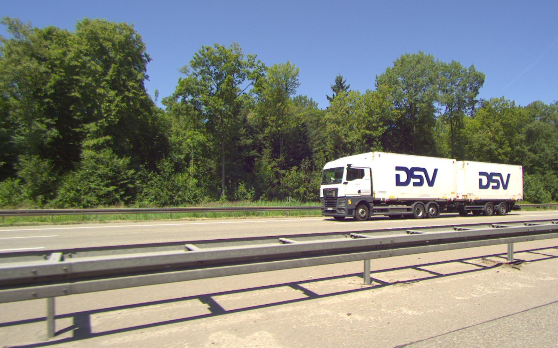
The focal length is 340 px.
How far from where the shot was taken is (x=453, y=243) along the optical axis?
565 centimetres

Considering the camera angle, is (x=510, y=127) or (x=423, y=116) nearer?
(x=423, y=116)

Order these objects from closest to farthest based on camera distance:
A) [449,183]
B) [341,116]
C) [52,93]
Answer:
[449,183] → [52,93] → [341,116]

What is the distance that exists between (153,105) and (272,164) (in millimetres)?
17432

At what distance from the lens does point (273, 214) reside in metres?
23.8

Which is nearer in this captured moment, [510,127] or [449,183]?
[449,183]

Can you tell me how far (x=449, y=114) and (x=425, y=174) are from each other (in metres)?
43.2

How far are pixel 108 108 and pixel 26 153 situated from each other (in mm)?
8079

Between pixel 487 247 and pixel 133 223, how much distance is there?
14.9 meters

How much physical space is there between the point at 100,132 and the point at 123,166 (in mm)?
4052

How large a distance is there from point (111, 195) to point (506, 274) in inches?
1393

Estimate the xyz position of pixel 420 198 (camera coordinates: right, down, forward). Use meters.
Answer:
(10.27, 1.75, 24.35)

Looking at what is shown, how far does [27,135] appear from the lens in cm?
3326

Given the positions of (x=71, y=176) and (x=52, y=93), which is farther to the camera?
(x=52, y=93)

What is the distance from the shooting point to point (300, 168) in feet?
176

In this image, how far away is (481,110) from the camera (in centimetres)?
7072

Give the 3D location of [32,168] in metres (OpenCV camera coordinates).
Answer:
(-22.23, -0.44, 32.62)

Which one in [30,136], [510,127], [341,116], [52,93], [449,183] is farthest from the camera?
[510,127]

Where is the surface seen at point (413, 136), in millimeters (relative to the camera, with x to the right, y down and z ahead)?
(24744, -6567, 62064)

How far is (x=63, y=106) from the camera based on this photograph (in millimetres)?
42712

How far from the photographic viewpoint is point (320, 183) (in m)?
47.2

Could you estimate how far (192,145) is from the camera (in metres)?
40.7

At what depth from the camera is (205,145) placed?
39.4 meters
